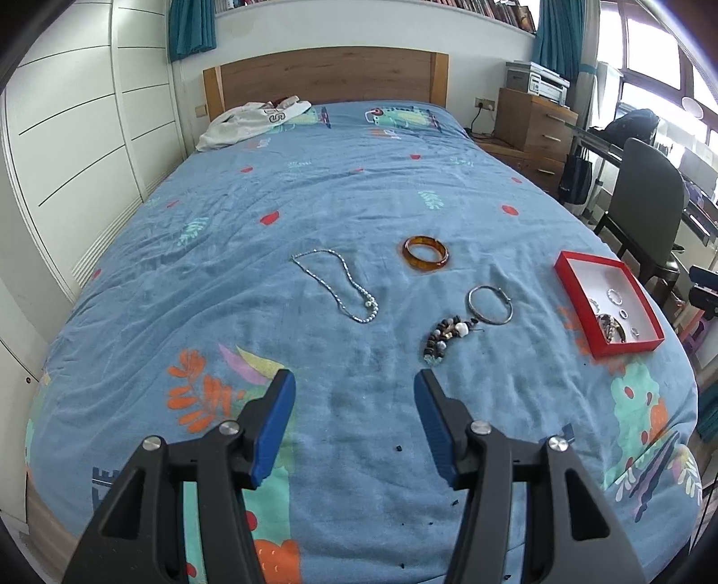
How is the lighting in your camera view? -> The scene is lit by daylight, with the windows on the right overexposed.
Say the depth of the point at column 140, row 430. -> About 9.1 in
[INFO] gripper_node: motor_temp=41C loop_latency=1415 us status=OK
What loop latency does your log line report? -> 1415 us
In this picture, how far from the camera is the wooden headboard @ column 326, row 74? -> About 49.3 in
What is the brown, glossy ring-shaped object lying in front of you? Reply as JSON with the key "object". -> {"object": "bangle"}
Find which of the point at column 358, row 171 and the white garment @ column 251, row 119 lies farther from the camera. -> The white garment @ column 251, row 119
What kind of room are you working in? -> A bedroom
